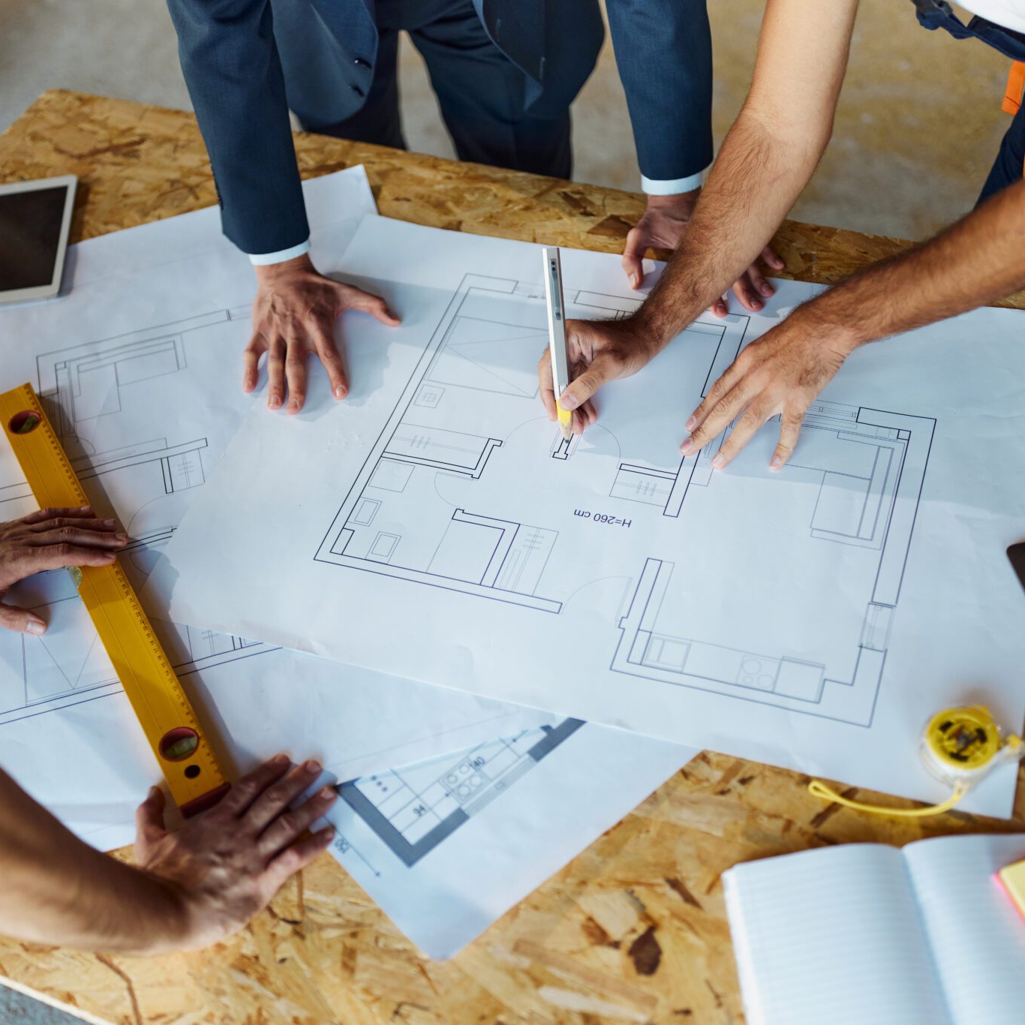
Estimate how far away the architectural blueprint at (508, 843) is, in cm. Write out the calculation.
Edge pixels: (426, 955), (684, 746)
Real size ≈ 31.8 cm
Size in pixels = √((684 − 426)² + (955 − 746)²) = 332 px
Focal length ≈ 950 px
Depth = focal length × real size / size in pixels = 950 × 31.8 / 332 = 91.0 cm
